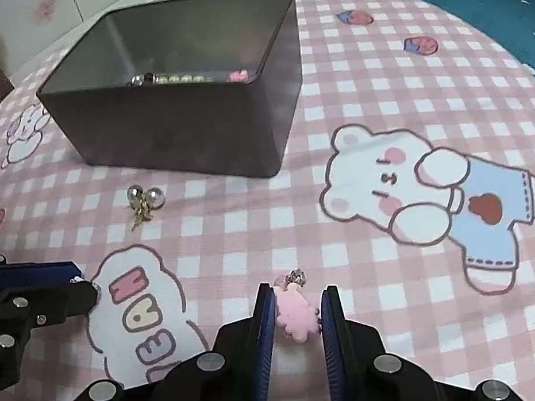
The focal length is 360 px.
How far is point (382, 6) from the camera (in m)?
0.288
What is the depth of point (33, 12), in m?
0.869
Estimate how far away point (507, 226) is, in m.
0.165
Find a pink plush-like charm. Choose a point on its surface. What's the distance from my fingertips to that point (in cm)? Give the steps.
Where the fingertips would meet: pixel (298, 305), depth: about 12.9 cm
Pink plush-like charm: pixel (295, 320), depth: about 12.6 cm
Ahead = object depth - fingertip depth = 12.6 - 12.9 = -0.3 cm
Right of the fingertips: about -0.1 cm
Down from the fingertips: about 0.5 cm
Straight-line distance = sqrt(ahead^2 + right^2 + down^2) = sqrt((-0.3)^2 + (-0.1)^2 + 0.5^2) = 0.6 cm
